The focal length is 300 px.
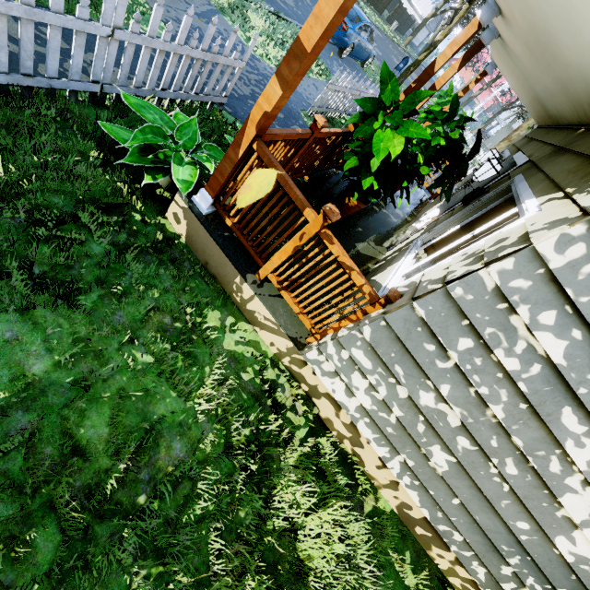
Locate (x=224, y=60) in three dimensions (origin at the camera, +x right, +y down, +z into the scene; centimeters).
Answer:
(-94, -314, 395)

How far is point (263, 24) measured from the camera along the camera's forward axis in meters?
7.82

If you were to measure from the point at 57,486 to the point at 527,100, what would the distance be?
9.07 m

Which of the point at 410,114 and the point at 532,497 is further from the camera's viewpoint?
the point at 410,114

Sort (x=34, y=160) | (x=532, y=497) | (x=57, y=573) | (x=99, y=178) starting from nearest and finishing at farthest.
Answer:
1. (x=57, y=573)
2. (x=532, y=497)
3. (x=34, y=160)
4. (x=99, y=178)

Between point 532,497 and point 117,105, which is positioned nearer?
point 532,497

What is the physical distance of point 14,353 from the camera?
6.25ft

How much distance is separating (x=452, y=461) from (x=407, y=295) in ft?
5.02

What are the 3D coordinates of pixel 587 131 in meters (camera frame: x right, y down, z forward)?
(3.06, -1.71, 3.08)

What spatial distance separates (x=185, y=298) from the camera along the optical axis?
2.83 m

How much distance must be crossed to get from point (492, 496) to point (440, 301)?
1.83m

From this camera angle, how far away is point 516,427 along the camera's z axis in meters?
2.10

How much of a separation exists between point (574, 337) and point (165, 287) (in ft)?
9.93

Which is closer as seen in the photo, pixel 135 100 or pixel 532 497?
pixel 532 497

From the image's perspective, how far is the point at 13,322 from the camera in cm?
197

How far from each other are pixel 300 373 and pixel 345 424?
27.7 inches

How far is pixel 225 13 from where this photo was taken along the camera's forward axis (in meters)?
6.86

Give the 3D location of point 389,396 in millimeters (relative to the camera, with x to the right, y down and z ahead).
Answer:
(825, 889, 2574)

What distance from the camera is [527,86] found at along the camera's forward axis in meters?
5.01

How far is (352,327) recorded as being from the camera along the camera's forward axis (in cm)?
251

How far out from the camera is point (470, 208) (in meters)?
3.74

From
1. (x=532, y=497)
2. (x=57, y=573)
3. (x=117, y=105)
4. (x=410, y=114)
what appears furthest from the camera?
(x=117, y=105)

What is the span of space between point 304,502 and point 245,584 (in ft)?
2.73
